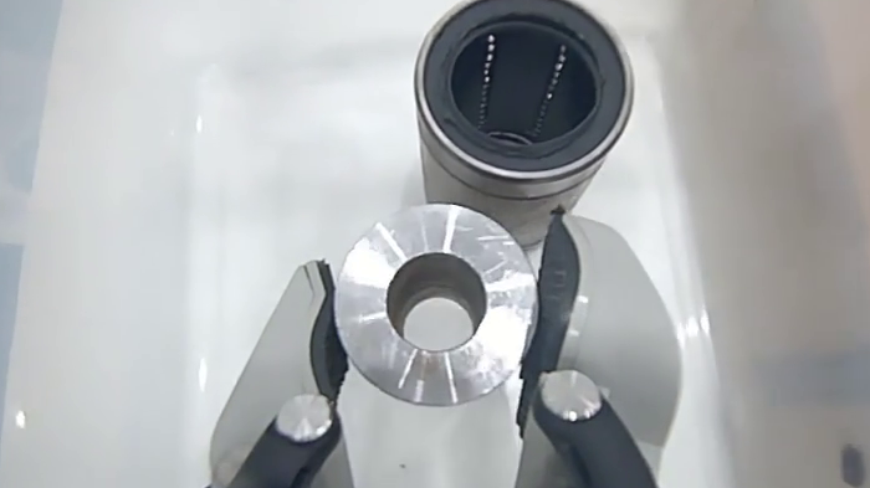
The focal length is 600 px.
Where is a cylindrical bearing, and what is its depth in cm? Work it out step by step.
Position in the image: (525, 86)
Opposite edges: (418, 64), (609, 151)
Size in pixels = sqrt((609 - 418)^2 + (151 - 64)^2) = 210 px
True size: about 4.9 cm
Depth = focal length * true size / size in pixels = 600 * 4.9 / 210 = 14.0 cm
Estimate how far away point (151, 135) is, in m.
0.201
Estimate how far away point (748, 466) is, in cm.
17.4
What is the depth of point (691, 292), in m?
0.196
